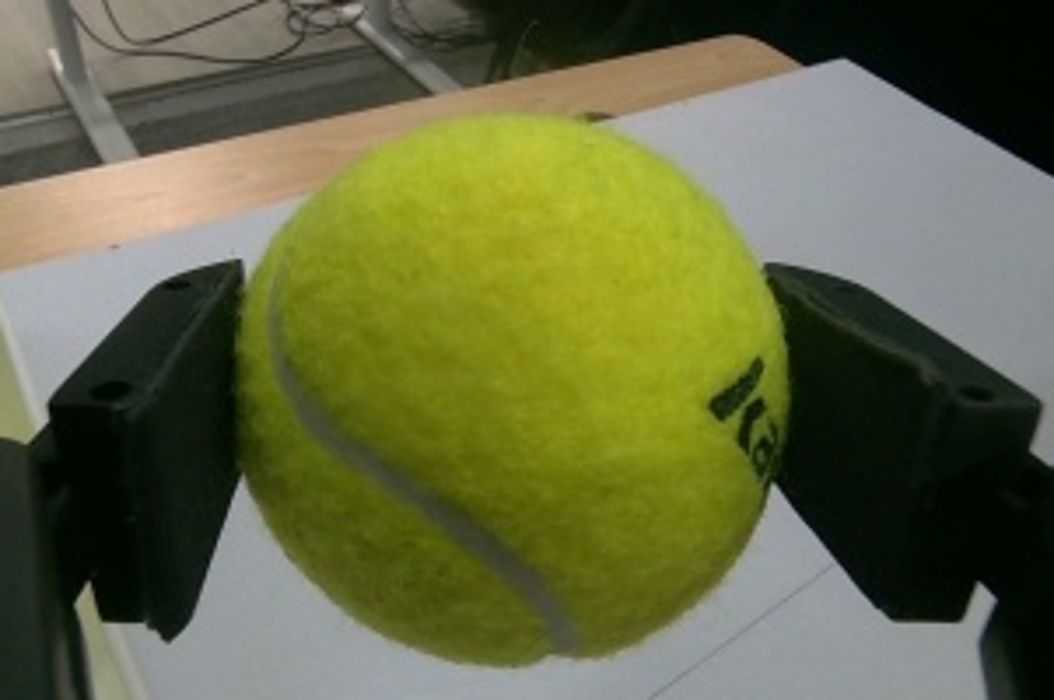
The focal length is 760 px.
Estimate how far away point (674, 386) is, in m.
0.062
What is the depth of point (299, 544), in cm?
7.4
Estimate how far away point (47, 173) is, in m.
1.519
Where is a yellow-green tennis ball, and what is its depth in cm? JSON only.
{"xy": [509, 386], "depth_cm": 6.0}
